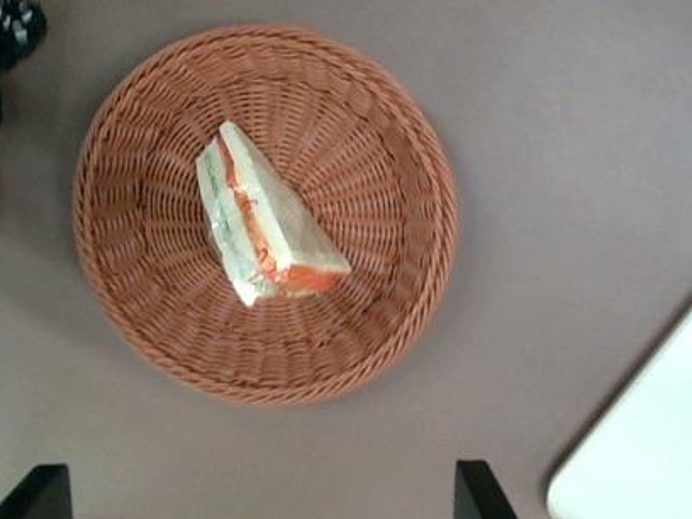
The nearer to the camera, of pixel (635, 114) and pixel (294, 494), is pixel (635, 114).
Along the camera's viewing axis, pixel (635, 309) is 54.7 cm out.
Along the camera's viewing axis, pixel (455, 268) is 55.1 cm out.
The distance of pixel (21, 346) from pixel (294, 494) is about 28.6 cm.
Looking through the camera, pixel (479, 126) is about 51.9 cm away.
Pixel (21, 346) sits 60.0 cm from the camera.
